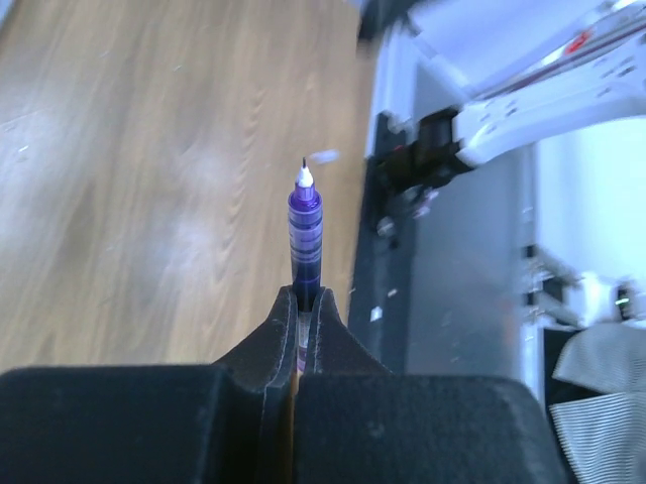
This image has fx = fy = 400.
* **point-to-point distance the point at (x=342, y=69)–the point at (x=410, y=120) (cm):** 15.9
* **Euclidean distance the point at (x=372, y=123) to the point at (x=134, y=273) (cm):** 41.8
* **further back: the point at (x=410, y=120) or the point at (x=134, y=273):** point at (x=410, y=120)
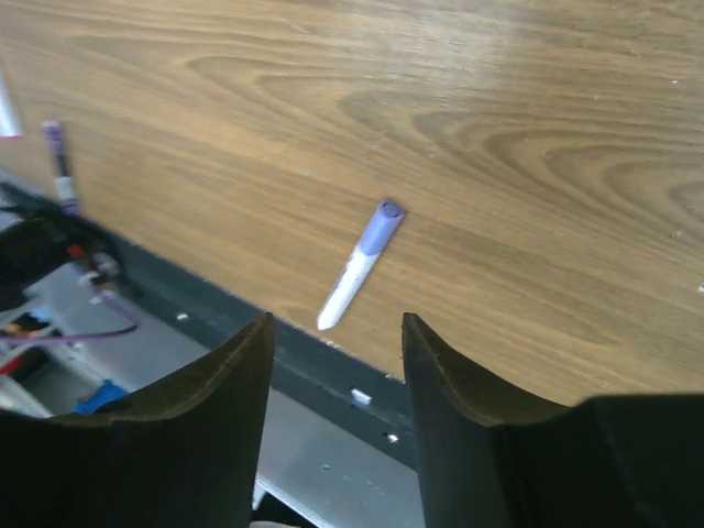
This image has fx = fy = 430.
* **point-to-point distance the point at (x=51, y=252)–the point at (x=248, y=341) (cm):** 44.6
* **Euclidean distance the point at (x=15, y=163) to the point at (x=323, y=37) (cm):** 42.8
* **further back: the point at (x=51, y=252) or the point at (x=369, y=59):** point at (x=51, y=252)
